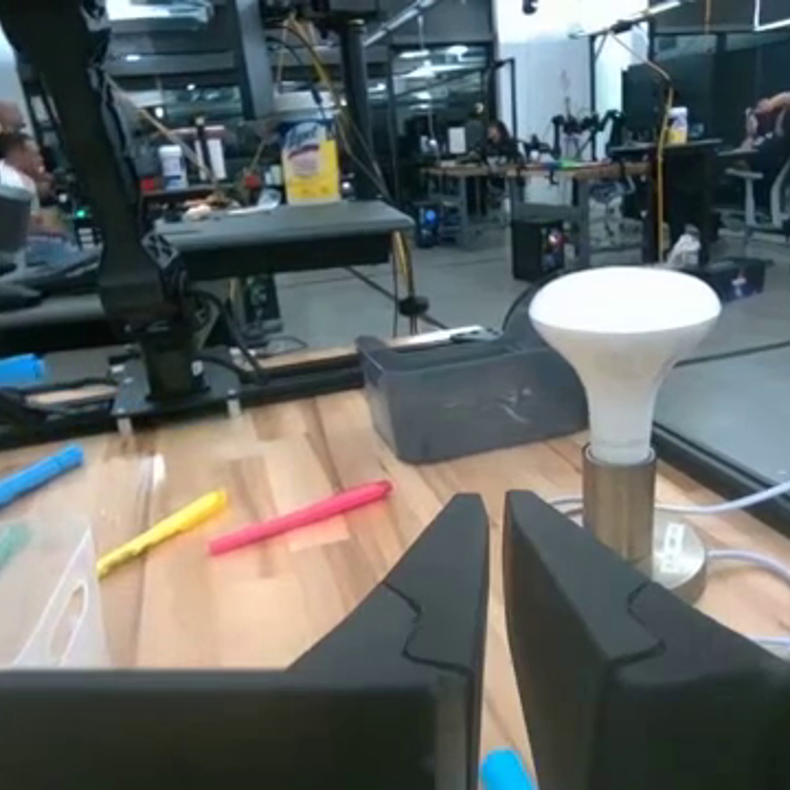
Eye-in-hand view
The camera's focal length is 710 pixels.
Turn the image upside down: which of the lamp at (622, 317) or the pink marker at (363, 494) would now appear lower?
the lamp
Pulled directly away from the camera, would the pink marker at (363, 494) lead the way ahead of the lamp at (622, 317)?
yes
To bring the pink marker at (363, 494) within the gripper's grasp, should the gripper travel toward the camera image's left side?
yes
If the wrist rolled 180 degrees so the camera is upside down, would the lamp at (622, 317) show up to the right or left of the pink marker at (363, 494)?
left
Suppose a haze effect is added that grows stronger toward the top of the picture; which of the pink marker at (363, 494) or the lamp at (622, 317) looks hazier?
the lamp
